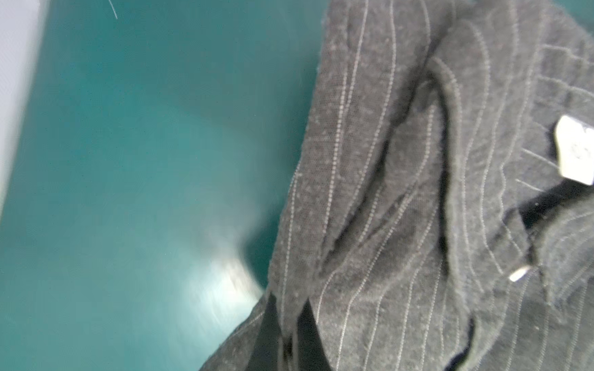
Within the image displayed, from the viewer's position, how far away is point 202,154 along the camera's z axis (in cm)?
15.1

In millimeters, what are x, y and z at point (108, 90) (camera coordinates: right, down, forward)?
(-127, -60, 144)

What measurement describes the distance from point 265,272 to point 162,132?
114 mm

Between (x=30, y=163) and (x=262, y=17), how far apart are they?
0.189 meters

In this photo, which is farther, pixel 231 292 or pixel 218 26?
pixel 231 292

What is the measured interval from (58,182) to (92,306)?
0.091 m

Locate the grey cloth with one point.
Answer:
[420, 187]

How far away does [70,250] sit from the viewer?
163 mm

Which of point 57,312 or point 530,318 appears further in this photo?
point 57,312

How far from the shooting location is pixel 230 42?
139 millimetres

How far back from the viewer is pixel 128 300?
6.68 inches

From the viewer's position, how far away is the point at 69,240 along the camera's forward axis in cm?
16.2

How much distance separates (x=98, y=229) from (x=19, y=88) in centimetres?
10.3

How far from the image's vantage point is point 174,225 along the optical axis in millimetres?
159

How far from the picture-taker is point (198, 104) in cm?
14.5

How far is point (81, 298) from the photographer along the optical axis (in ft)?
0.558

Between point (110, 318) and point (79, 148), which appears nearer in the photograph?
point (79, 148)

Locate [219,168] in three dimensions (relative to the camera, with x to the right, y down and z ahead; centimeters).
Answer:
(-5.3, -1.1, 15.3)
